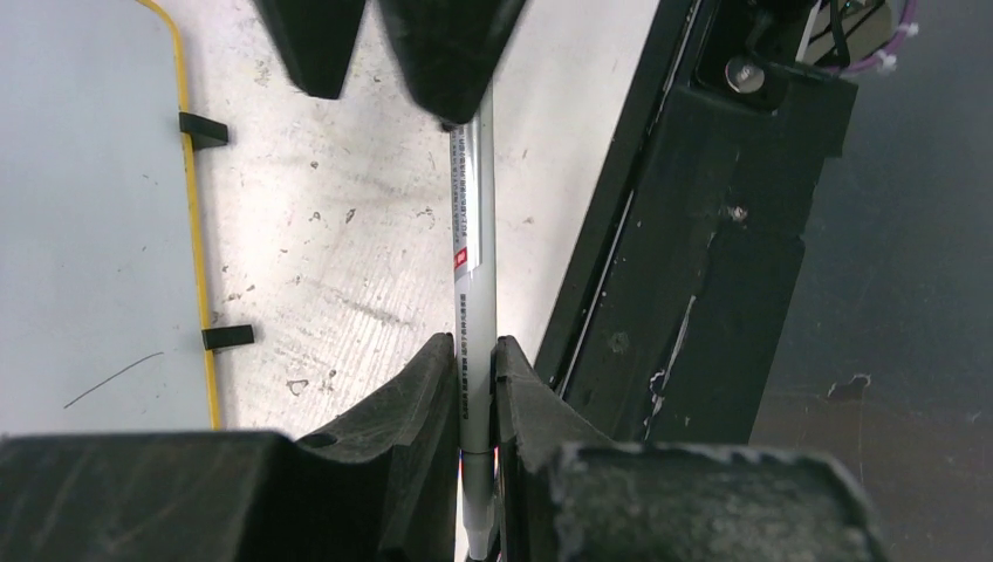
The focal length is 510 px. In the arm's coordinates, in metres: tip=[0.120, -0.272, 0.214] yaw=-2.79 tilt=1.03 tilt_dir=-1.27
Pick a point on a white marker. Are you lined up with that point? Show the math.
White marker: at (473, 210)
Spot straight below the gripper: (476, 344)
Error right in the image ≈ -0.002 m
Error up in the image ≈ 0.030 m
Image right, in the arm's axes = (cos(yaw), sin(yaw)) = (cos(-2.79), sin(-2.79)) = (-0.939, -0.344)
Image up, in the arm's axes = (-sin(yaw), cos(yaw)) = (0.344, -0.939)
Move = error right × image right + error up × image up = -0.002 × (-0.939, -0.344) + 0.030 × (0.344, -0.939) = (0.012, -0.027) m
New position = tip + move = (0.120, -0.272) + (0.012, -0.027) = (0.132, -0.299) m
Length of the move = √(0.012² + (-0.027)²) = 0.030 m
Lined up (within 0.02 m)? 0.030 ≥ 0.02, so no
